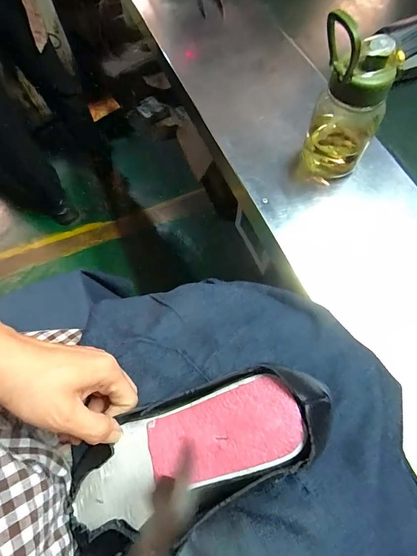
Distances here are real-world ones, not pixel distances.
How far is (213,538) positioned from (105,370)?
0.159 meters

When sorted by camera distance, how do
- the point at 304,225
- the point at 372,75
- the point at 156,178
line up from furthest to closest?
the point at 156,178 → the point at 304,225 → the point at 372,75

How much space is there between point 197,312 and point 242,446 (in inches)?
6.41

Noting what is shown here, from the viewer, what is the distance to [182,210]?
1.335 meters

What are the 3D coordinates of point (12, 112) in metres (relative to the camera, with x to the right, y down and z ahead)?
(-0.832, -0.703, 1.368)

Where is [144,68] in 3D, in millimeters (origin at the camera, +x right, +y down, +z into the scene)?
(-285, -938, 1438)

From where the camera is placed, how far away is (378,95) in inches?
14.89

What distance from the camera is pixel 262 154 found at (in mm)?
538

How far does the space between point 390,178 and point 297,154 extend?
14.9cm

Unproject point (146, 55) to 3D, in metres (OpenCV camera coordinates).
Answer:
(-0.273, -0.985, 1.422)

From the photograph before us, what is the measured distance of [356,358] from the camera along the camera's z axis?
33.7cm

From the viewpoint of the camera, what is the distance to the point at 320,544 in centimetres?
25.1

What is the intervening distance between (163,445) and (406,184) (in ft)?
1.675

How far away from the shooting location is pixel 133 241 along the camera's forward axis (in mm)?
1305

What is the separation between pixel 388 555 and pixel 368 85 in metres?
0.457

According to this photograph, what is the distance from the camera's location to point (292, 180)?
1.688 feet

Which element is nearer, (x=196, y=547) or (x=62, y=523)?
(x=196, y=547)

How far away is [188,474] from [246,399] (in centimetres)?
5.9

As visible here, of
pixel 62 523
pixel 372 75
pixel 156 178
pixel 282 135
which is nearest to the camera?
pixel 62 523

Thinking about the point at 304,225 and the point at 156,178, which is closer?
the point at 304,225

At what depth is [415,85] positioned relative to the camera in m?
0.629

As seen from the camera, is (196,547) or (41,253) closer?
(196,547)

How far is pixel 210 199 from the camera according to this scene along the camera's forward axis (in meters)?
1.320
